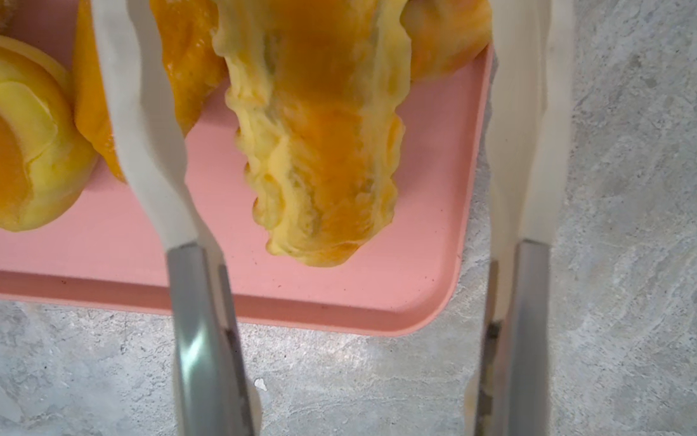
Pixel x=608, y=267 — depth? (in millimeters) Tell me briefly.
Roughly 224 mm from the viewpoint.

How much farther from the camera is pixel x=445, y=265 than pixel x=255, y=14? (in millimeters) Answer in a sentence.
I'd say 88 mm.

In terms of distance to the camera, which is greater: pixel x=541, y=328 or pixel x=16, y=286? Answer in a sentence.
Pixel x=16, y=286 sits farther back.

Tell me the distance from the viewpoint to pixel x=380, y=256. (in millimeters) Answer in a sentence.
I'd say 218 mm.

In this picture, how far from the camera is pixel x=309, y=334? (in millimeters) Tell me briefly.
Estimated at 226 mm.

